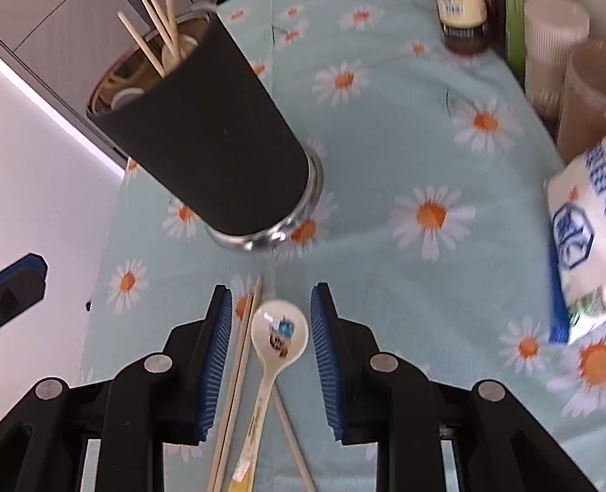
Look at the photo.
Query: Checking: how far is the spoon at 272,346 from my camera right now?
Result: Maybe 25.1 cm.
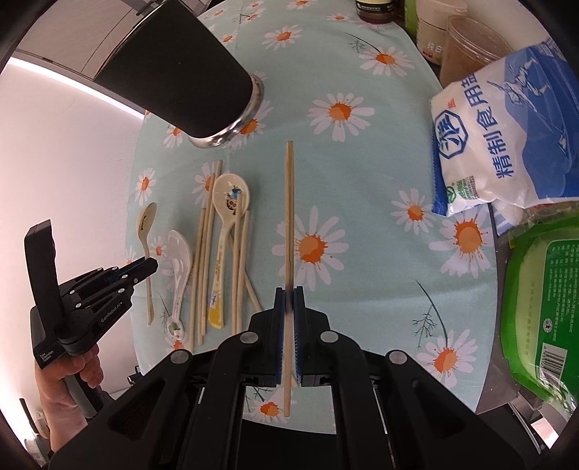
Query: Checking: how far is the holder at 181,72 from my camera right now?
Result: Maybe 13.3 cm.
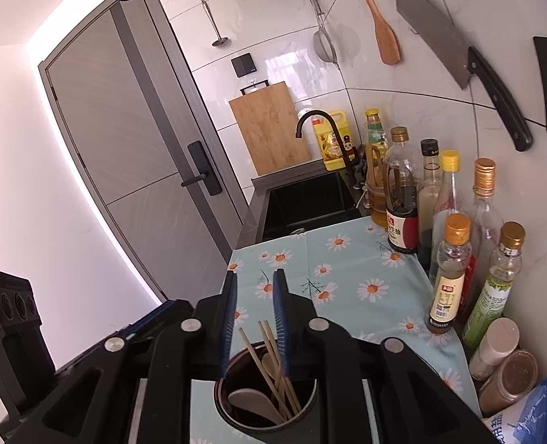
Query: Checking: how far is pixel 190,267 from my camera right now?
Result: Maybe 148.7 cm.
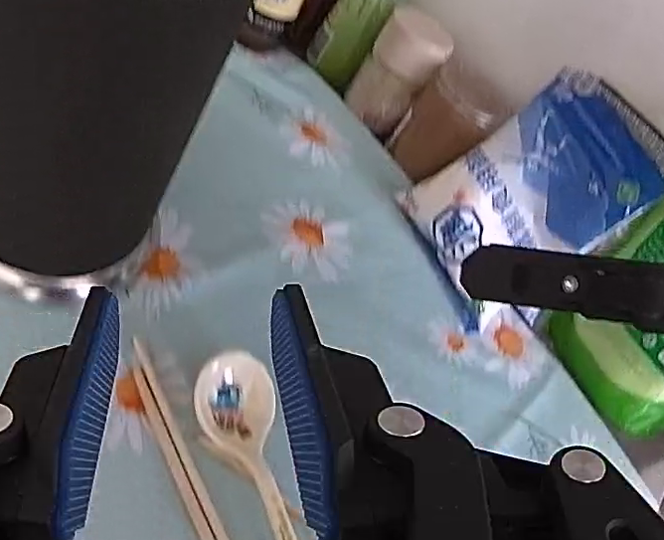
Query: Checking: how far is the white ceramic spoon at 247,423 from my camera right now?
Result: Maybe 27.7 cm.
